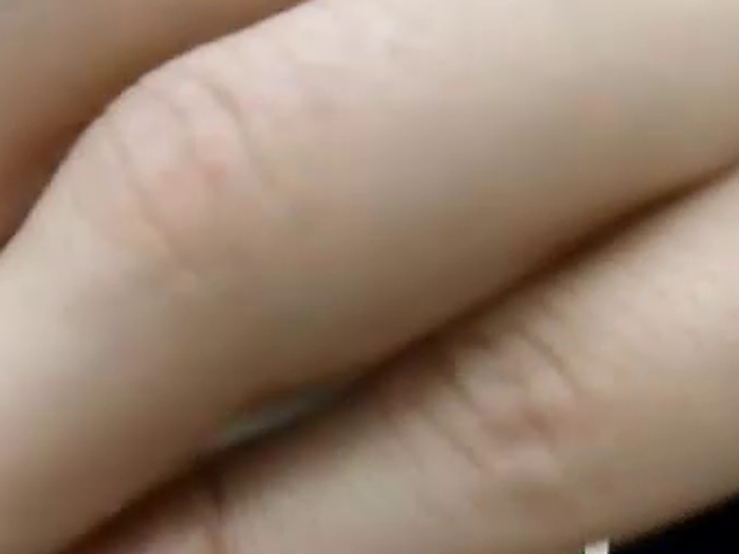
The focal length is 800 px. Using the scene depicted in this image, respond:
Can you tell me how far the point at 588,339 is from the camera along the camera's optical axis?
0.197ft

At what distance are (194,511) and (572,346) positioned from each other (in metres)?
0.03

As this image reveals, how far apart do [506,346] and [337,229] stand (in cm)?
1.6

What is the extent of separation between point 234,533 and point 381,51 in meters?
0.04

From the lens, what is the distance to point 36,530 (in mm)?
60

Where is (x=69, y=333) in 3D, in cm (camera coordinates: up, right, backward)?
(-0.4, -2.1, -5.4)

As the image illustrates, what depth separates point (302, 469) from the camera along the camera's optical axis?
61 mm

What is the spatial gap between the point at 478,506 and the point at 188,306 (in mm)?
26

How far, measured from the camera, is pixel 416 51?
0.171 feet

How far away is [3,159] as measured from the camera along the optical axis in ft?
0.19

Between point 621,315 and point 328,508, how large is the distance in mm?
27

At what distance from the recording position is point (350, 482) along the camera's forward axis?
59 millimetres

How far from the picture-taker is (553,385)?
6.0cm

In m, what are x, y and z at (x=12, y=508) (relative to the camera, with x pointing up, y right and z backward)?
(-0.019, -0.029, -0.058)

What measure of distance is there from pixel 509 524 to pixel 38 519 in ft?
0.12

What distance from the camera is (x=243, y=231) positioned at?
0.05 meters

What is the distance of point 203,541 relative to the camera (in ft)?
0.20

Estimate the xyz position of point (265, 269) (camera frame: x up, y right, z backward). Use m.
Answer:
(0.001, -0.007, -0.052)
